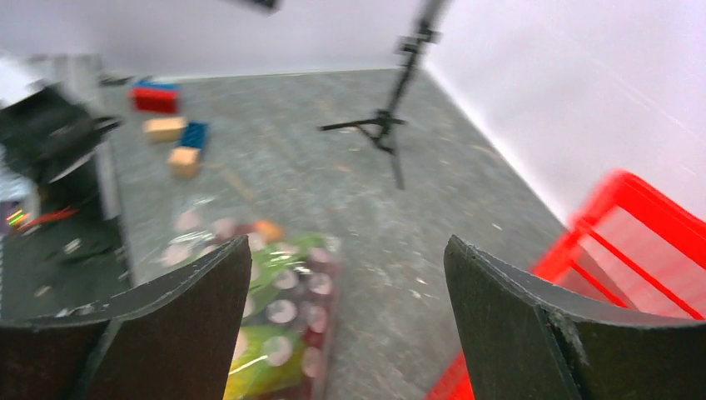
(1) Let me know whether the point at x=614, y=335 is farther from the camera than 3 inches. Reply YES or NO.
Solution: NO
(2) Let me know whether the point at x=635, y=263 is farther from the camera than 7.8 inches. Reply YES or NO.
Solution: YES
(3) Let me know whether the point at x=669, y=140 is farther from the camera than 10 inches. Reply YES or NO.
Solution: YES
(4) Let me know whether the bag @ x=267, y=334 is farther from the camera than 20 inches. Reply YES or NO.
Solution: NO
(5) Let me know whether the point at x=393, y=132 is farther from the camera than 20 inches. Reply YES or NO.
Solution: YES
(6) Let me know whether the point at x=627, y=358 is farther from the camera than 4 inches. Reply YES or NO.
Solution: NO
